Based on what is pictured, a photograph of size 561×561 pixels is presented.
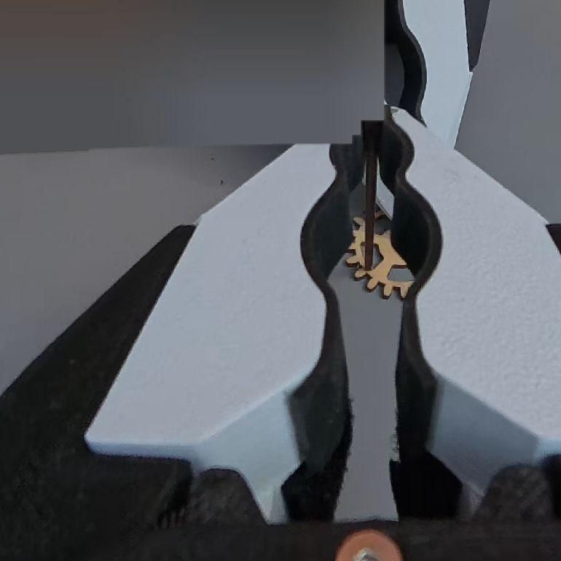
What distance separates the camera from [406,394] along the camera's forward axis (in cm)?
8.0

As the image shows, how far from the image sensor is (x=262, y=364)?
77 mm

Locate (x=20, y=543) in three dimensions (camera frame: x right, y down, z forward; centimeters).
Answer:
(-2.3, 2.3, 6.7)

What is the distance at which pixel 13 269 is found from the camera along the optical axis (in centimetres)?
23.6

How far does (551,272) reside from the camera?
82 mm

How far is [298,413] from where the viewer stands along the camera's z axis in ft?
0.245

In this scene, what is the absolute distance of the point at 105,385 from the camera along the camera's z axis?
0.079 meters

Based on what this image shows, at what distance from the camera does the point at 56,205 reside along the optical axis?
0.815ft

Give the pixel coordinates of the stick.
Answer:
(374, 189)

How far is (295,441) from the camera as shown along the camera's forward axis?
0.254ft

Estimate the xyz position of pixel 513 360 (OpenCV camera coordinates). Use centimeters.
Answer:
(2.9, 1.0, 7.3)
